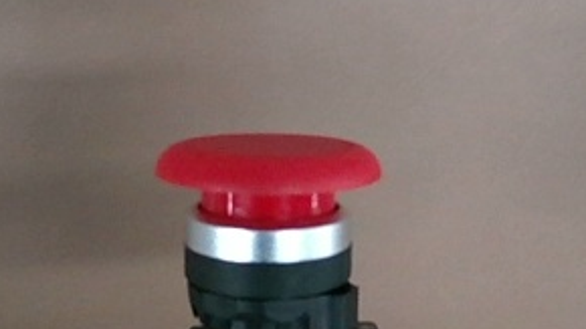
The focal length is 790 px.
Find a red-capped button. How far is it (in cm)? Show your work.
Location: (259, 178)
Opposite edges: (164, 180), (376, 180)
Size in pixels = 376 - 164 = 212 px
True size: about 4.0 cm
Depth = focal length * true size / size in pixels = 790 * 4.0 / 212 = 14.9 cm
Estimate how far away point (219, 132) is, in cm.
31.8
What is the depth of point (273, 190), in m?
0.138
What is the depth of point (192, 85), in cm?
31.2
